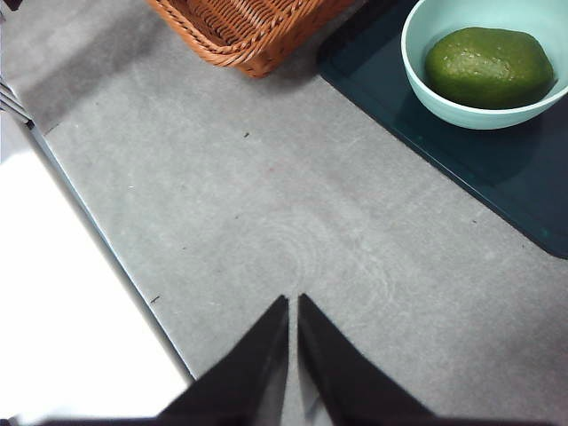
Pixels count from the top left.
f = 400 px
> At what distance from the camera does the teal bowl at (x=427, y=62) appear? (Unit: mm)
The teal bowl at (x=427, y=62) sits about 295mm away.
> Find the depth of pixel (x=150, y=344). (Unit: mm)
Roughly 307mm.
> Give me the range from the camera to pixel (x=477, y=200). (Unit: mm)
Roughly 291mm from the viewpoint.
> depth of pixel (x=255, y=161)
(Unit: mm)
That's 341mm.
